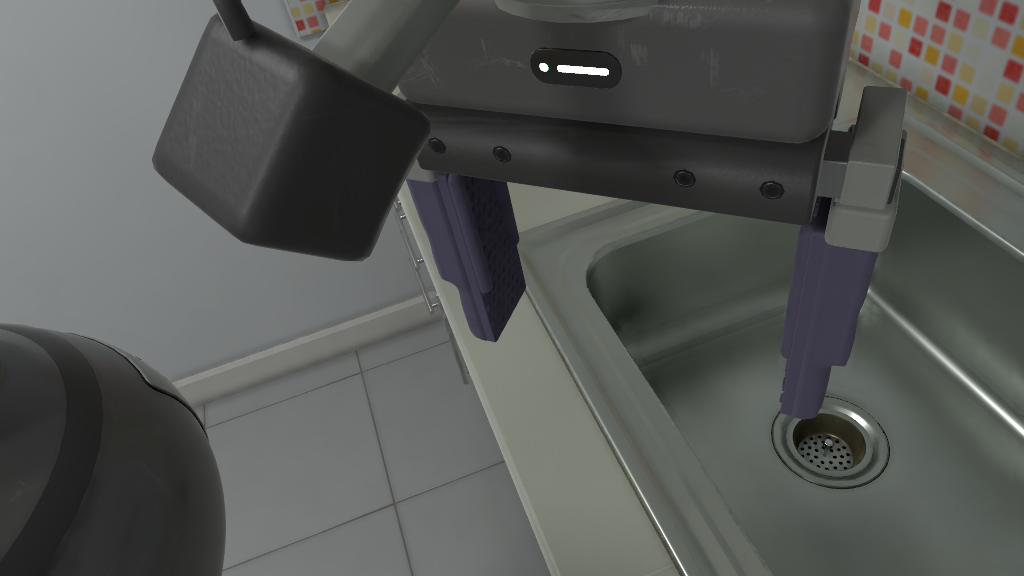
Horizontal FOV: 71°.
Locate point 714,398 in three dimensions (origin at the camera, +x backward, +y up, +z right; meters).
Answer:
(-0.790, -0.121, 0.223)

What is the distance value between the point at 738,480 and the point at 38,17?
1.302 meters

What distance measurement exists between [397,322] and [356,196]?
180.8 cm

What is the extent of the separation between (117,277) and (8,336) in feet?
4.133

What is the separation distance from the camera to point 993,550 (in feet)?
2.069

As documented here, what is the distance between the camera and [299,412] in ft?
5.803

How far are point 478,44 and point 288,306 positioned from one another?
1690mm

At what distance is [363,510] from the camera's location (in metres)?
1.544

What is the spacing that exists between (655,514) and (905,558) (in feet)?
0.934

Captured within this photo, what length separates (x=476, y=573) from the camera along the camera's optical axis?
55.33 inches

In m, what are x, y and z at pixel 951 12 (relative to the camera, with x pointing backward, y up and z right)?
(-0.758, 0.291, 0.464)

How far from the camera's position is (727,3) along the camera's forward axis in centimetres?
12.2

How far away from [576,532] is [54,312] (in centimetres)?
146.7

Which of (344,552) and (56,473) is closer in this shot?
(56,473)

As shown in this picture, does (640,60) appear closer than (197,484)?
Yes

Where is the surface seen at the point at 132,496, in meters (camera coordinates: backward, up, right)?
(-0.366, -0.106, -0.193)

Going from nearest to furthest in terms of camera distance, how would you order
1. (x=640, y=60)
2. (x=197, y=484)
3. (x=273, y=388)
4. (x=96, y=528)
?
(x=640, y=60), (x=96, y=528), (x=197, y=484), (x=273, y=388)

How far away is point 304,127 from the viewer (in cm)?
8.3

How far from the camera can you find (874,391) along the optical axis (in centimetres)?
76.7

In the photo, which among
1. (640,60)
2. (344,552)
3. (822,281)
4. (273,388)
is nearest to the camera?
(640,60)

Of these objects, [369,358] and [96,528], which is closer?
[96,528]

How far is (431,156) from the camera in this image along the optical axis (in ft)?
0.590

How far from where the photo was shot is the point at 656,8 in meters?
0.127
